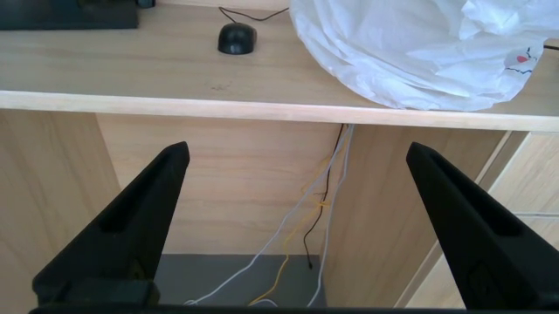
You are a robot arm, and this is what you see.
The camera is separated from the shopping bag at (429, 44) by 233 millimeters.
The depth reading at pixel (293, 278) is 1048 millimeters.
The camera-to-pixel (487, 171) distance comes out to 333 millimeters.
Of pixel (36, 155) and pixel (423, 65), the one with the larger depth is pixel (36, 155).
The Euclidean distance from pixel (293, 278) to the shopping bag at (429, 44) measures 972 millimeters.
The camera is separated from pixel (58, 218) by 632 millimeters.
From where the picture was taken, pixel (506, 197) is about 341 millimeters away.
